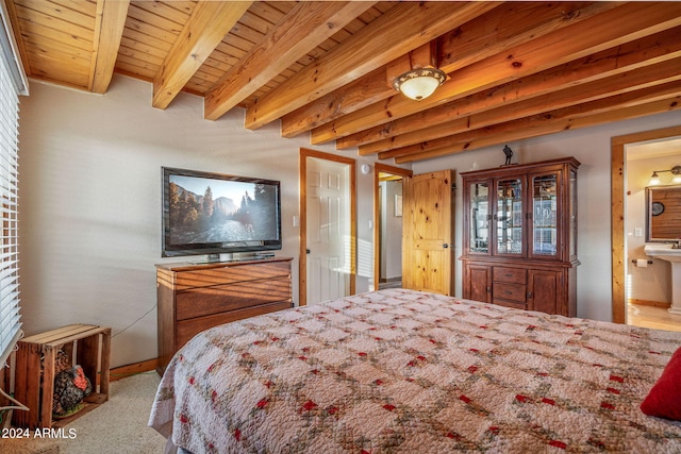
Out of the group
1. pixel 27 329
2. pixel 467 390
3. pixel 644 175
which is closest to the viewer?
pixel 467 390

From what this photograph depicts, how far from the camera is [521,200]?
364 centimetres

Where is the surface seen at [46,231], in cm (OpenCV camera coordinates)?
(-214, 3, 231)

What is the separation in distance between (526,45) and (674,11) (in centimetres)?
66

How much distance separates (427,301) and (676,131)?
10.2 ft

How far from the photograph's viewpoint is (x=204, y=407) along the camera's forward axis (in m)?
1.10

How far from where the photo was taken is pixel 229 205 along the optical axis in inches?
123

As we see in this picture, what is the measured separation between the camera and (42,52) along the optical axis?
2.05 metres

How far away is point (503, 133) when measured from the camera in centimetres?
362

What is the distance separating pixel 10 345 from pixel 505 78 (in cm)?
348

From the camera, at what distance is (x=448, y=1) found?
1.56 m

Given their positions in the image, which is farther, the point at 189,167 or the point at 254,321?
the point at 189,167

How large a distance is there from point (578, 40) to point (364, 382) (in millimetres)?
2204

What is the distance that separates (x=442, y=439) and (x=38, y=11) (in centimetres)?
274

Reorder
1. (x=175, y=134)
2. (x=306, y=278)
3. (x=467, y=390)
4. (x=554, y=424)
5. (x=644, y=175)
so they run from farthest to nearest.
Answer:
1. (x=644, y=175)
2. (x=306, y=278)
3. (x=175, y=134)
4. (x=467, y=390)
5. (x=554, y=424)

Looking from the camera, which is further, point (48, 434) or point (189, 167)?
point (189, 167)

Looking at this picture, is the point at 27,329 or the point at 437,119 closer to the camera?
the point at 27,329

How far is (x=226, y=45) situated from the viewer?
2.19 metres

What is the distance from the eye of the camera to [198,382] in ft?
3.96

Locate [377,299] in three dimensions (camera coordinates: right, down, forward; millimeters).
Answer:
(253, 499, 2189)

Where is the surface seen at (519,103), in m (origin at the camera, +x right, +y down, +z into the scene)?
(1.64, -1.13, 2.90)

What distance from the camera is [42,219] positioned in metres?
2.29

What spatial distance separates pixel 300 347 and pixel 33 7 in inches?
90.1
